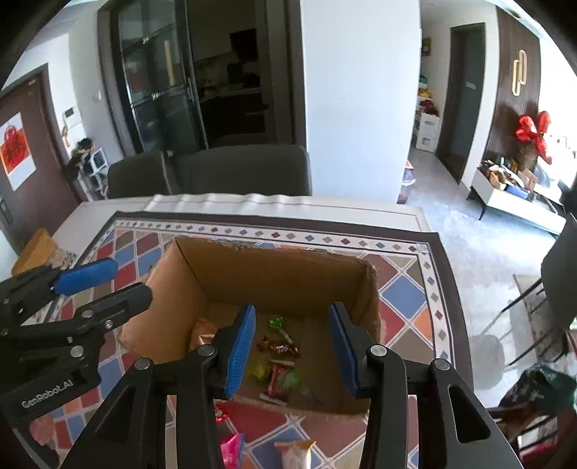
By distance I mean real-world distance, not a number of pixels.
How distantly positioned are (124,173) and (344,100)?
1.109 meters

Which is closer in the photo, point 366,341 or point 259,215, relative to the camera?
point 366,341

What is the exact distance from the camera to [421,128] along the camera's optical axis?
246.4cm

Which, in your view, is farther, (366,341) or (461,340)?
(461,340)

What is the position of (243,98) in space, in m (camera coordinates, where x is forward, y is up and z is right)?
(2.562, 2.109, -0.672)

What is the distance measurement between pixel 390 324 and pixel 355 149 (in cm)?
110.2

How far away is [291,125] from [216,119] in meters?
2.272

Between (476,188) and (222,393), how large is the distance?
2.500 meters

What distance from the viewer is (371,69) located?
31.01 inches

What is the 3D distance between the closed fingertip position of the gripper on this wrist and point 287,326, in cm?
19.6

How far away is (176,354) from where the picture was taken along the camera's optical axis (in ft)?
0.811

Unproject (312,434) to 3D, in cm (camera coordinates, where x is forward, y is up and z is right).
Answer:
(20.8, -23.4, 2.6)

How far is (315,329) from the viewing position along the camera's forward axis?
30.4 cm

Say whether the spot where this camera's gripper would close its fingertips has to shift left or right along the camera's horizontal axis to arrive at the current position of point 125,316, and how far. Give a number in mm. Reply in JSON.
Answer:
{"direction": "left", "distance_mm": 94}

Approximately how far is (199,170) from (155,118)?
4.204 ft

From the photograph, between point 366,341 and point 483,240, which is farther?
point 483,240

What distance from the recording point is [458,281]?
1172mm

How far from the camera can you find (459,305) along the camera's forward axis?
311 mm

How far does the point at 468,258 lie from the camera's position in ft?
4.218

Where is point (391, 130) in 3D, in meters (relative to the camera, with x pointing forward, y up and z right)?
(1.010, 0.653, 0.550)

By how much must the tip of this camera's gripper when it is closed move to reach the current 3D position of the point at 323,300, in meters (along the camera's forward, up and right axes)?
(0.140, -0.027, 0.038)

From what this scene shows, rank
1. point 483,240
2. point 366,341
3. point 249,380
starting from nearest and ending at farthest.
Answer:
point 366,341 < point 249,380 < point 483,240

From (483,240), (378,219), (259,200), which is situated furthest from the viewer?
(483,240)

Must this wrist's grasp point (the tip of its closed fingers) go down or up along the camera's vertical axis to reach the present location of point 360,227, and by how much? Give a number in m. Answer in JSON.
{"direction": "up", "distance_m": 0.084}

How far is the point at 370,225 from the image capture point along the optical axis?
47.4 cm

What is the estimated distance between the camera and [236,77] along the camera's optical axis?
250.3 centimetres

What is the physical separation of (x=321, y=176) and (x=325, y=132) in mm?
289
